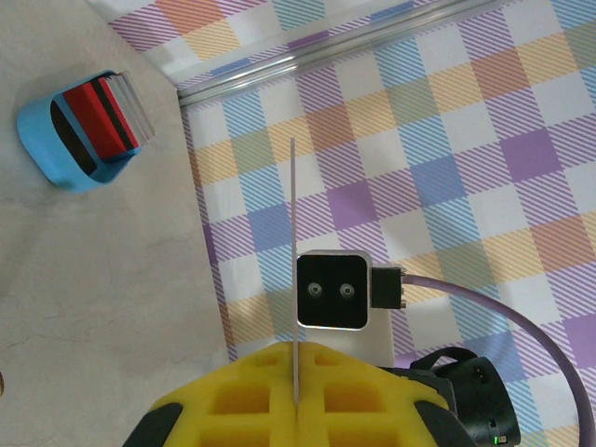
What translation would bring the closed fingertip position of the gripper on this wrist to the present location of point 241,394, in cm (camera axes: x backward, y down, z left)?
(2.2, -0.2, 1.1)

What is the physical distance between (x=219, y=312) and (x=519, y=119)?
698mm

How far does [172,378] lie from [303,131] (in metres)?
0.544

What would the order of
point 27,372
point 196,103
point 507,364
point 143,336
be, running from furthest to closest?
point 196,103 → point 507,364 → point 143,336 → point 27,372

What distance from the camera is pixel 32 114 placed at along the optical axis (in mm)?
343

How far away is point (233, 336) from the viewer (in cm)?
76.8

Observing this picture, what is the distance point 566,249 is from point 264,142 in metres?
0.630

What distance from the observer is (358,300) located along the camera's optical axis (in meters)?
0.203

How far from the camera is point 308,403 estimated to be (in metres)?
0.062

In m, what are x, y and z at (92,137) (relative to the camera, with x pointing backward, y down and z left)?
(-0.442, -0.107, 0.244)

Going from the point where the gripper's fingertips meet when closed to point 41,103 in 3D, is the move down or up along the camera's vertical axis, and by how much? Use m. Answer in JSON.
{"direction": "up", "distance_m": 0.151}

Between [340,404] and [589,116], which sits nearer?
[340,404]

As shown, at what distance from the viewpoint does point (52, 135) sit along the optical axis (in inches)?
13.38

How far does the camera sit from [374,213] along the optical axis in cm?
74.9

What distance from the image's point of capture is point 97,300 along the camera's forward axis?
39.5cm

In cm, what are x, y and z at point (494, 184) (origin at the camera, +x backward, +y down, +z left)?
(-71.1, -7.8, -39.6)

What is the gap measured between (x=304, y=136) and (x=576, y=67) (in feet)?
1.801

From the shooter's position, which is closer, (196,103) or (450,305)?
(450,305)

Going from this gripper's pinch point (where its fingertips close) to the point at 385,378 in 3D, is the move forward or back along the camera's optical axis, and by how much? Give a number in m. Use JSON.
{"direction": "back", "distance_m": 0.022}

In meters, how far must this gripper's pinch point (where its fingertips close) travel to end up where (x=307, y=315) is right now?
0.117

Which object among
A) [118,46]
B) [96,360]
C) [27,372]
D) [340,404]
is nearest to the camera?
[340,404]

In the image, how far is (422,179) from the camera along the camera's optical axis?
73.9 cm

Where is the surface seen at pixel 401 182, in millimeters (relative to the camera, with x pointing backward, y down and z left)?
(-746, -87, -223)

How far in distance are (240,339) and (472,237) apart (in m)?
0.509

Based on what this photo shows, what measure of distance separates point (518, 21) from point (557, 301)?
1.843 feet

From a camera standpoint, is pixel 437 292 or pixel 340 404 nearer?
pixel 340 404

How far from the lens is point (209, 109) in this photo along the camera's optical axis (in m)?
0.845
